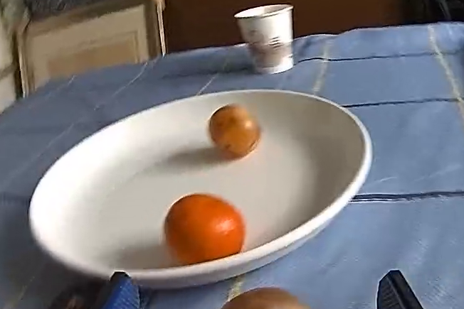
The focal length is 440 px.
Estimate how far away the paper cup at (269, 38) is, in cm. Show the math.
True span: about 6.6 cm
Edge pixels: (243, 39), (293, 38)
Span in pixels = sqrt((293 - 243)^2 + (39 - 38)^2) = 50 px
Depth = focal length * true span / span in pixels = 440 * 6.6 / 50 = 58.1 cm
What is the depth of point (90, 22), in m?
1.427
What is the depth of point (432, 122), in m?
0.381
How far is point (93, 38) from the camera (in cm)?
144.8
